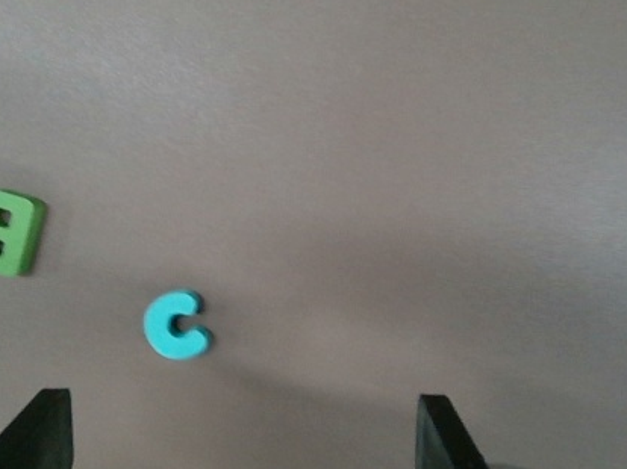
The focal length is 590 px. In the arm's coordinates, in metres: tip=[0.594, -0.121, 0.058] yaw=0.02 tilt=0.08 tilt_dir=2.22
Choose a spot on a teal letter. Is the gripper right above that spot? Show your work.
Teal letter: pixel (177, 345)
Spot straight below the gripper: (262, 358)
Error right in the image ≈ -0.031 m
Error up in the image ≈ 0.008 m
Image right, in the arm's axes = (cos(yaw), sin(yaw)) = (cos(0.02), sin(0.02)) = (1.000, 0.020)
Image up, in the arm's axes = (-sin(yaw), cos(yaw)) = (-0.020, 1.000)
Move = error right × image right + error up × image up = -0.031 × (1.000, 0.020) + 0.008 × (-0.020, 1.000) = (-0.031, 0.007) m
Goal = tip + move = (0.594, -0.121) + (-0.031, 0.007) = (0.563, -0.114) m
Length of the move = √((-0.031)² + 0.007²) = 0.032 m
Lined up (within 0.02 m)? 0.032 ≥ 0.02, so no
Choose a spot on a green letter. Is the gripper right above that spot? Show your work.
Green letter: pixel (6, 220)
Spot straight below the gripper: (262, 358)
Error right in the image ≈ -0.098 m
Error up in the image ≈ 0.055 m
Image right, in the arm's axes = (cos(yaw), sin(yaw)) = (cos(0.02), sin(0.02)) = (1.000, 0.020)
Image up, in the arm's axes = (-sin(yaw), cos(yaw)) = (-0.020, 1.000)
Move = error right × image right + error up × image up = -0.098 × (1.000, 0.020) + 0.055 × (-0.020, 1.000) = (-0.099, 0.053) m
Goal = tip + move = (0.594, -0.121) + (-0.099, 0.053) = (0.495, -0.068) m
Length of the move = √((-0.099)² + 0.053²) = 0.112 m
Lined up (within 0.02 m)? 0.112 ≥ 0.02, so no
